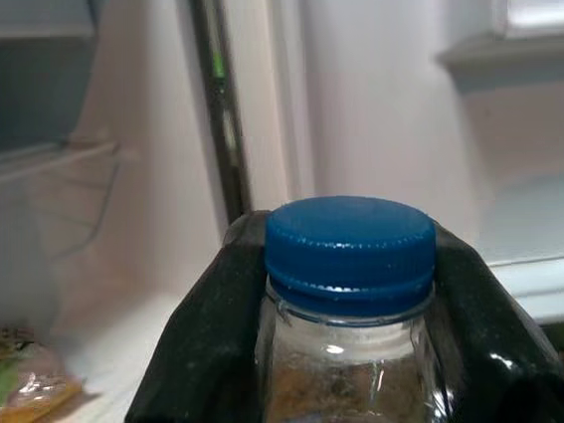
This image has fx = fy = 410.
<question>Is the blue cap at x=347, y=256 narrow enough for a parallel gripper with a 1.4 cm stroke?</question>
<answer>no</answer>
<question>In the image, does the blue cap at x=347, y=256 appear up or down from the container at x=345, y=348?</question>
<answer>up</answer>
